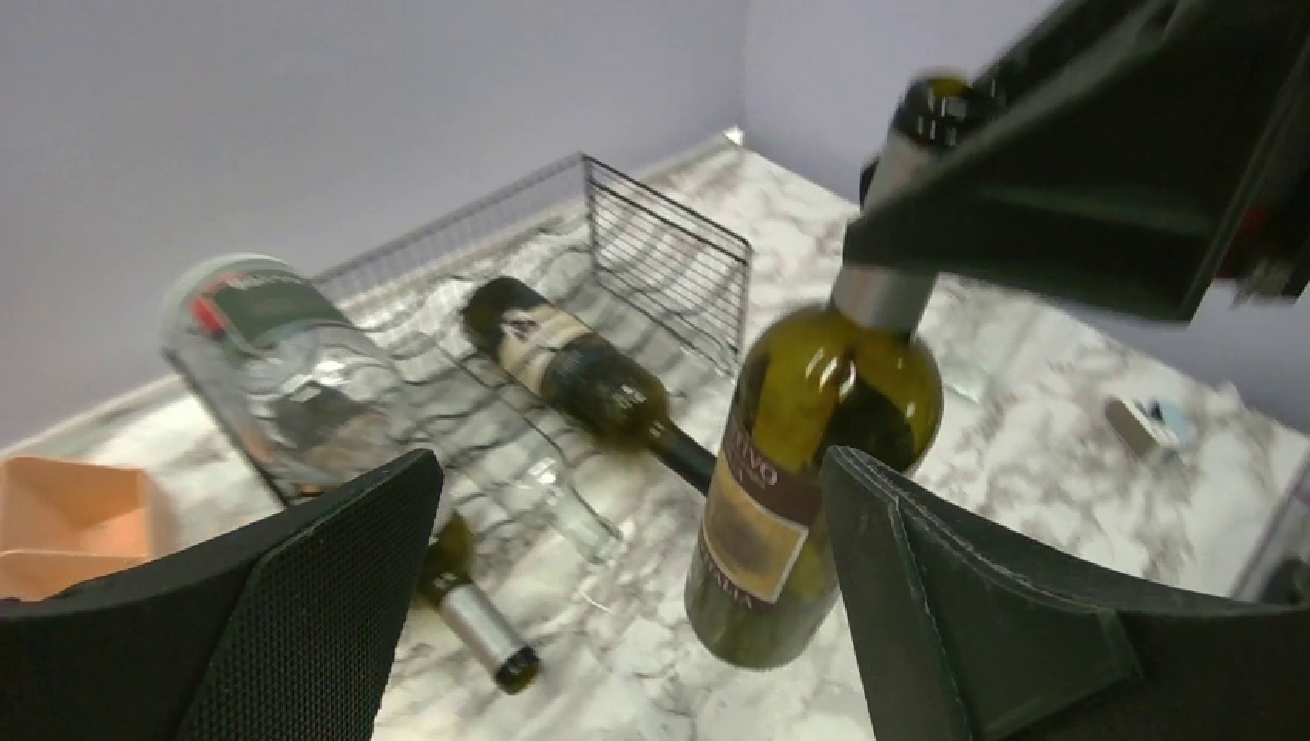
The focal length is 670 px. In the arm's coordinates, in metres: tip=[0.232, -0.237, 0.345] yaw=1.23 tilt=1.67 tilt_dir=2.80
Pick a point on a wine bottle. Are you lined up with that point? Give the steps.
Wine bottle: at (507, 656)
Where the gripper would land if lowered vertically: below the image
Error right in the image ≈ -0.075 m
Error up in the image ≈ 0.073 m
Image right, in the arm's axes = (cos(yaw), sin(yaw)) = (cos(1.23), sin(1.23)) = (0.334, 0.942)
Image up, in the arm's axes = (-sin(yaw), cos(yaw)) = (-0.942, 0.334)
Move = error right × image right + error up × image up = -0.075 × (0.334, 0.942) + 0.073 × (-0.942, 0.334) = (-0.094, -0.046) m
Target = tip + move = (0.232, -0.237) + (-0.094, -0.046) = (0.138, -0.283) m
Length of the move = √((-0.094)² + (-0.046)²) = 0.105 m
Lined up (within 0.02 m)? 0.105 ≥ 0.02, so no
